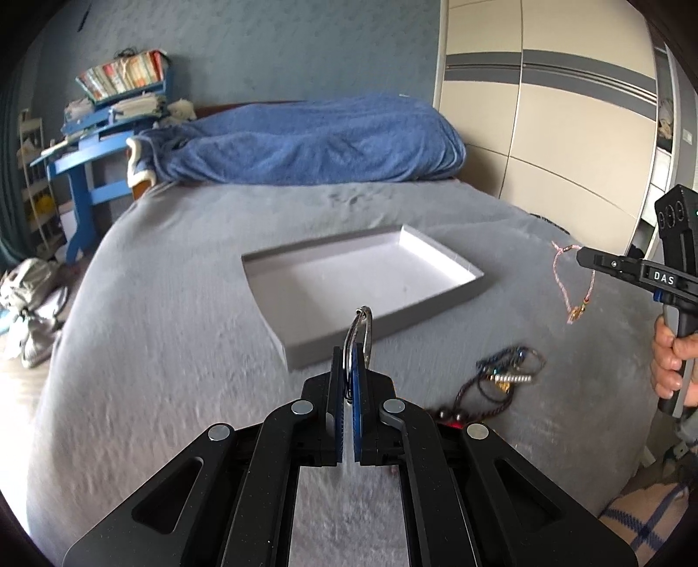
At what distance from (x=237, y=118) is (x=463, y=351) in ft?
4.095

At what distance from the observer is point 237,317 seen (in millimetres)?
300

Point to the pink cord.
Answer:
(567,288)

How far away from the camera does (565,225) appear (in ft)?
3.475

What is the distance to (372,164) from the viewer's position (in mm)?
965

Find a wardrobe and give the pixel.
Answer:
[545, 109]

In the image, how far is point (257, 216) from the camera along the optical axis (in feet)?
1.865

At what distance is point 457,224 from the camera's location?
627 mm

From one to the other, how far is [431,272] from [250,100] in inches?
64.26

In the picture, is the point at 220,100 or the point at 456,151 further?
the point at 220,100

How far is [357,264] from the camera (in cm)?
41.5

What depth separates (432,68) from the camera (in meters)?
1.527

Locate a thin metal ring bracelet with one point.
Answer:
[363, 332]

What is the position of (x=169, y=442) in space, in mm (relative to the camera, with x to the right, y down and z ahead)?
(-152, 130, 162)

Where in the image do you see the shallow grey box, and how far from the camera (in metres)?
(393, 321), 0.280 metres

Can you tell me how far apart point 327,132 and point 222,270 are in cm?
83.9

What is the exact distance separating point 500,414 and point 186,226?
0.648m

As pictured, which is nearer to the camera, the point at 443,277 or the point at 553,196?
the point at 443,277

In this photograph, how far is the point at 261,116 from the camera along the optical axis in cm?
96.8

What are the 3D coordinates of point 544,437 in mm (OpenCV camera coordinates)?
(187, 143, 177)

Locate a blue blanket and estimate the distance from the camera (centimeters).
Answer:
[306, 144], 89.0 centimeters

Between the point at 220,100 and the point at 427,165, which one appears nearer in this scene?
the point at 427,165
